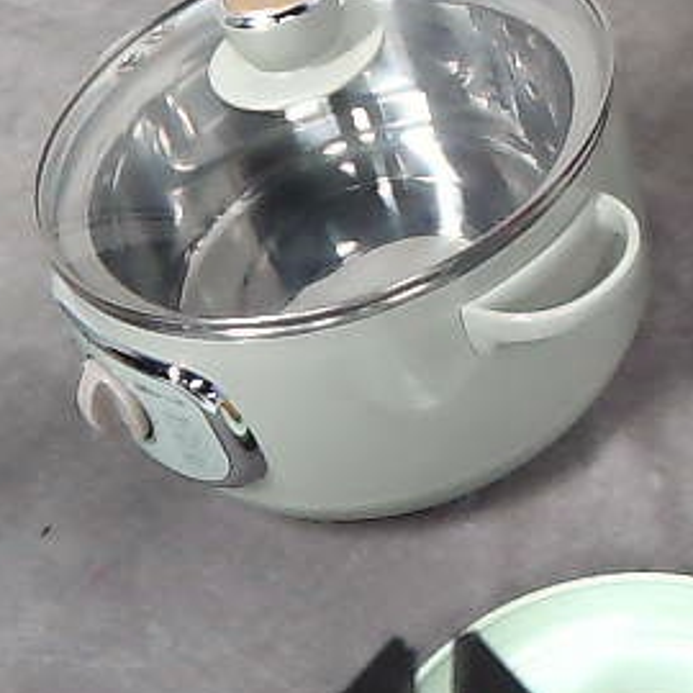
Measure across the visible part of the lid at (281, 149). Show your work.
True size ≈ 23.6 cm
Endpoints: (47, 238), (605, 28)
Apparent size = √((605 - 47)² + (238 - 28)²) = 596 px
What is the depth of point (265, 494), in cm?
46.9
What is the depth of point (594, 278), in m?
0.427
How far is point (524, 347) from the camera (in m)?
0.418
